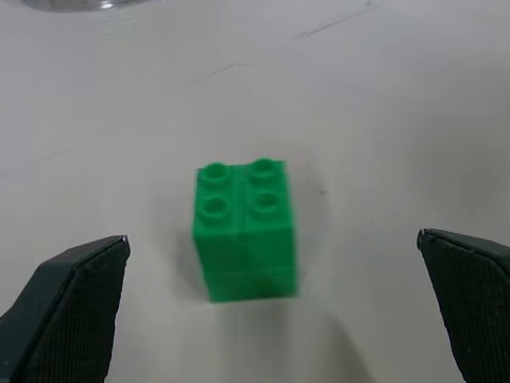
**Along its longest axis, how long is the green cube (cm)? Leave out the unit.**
4.7

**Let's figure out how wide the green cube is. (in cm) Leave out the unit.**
3.0

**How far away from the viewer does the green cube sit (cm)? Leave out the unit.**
12.6

